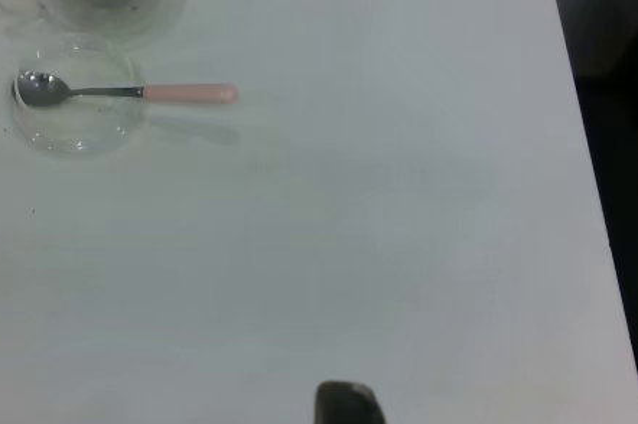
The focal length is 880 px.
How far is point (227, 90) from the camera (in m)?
0.56
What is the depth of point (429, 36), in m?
0.59
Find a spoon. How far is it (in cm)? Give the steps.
Location: (42, 88)
Opposite edges: (13, 87), (233, 101)
Size in the image = √((233 - 13)² + (101 - 87)²) = 220 px
True size ≈ 13.9 cm
Depth = focal length · true size / size in the image = 880 · 13.9 / 220 = 55.6 cm
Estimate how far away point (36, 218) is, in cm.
51.8
